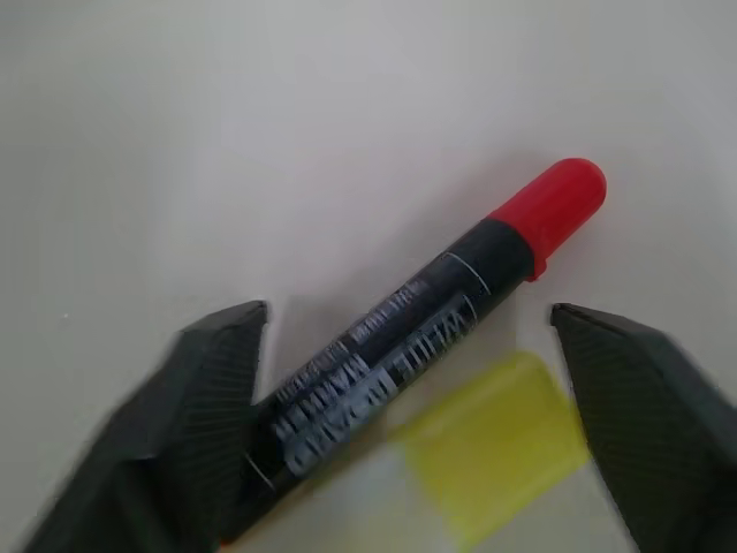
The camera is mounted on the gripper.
What's the distance from my viewpoint to the surface at (x=385, y=469)? In mm, please. Return JSON.
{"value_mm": 102}
What's the depth of the surface at (x=266, y=480) in this frame? In mm, please. Return JSON.
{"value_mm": 90}
Q: distance between the surface at (x=508, y=257) and the highlighter @ (x=496, y=445)? In mm, please. Return JSON.
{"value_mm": 43}
Point to a red marker, then give the depth in mm. Return JSON.
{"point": [431, 305], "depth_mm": 101}
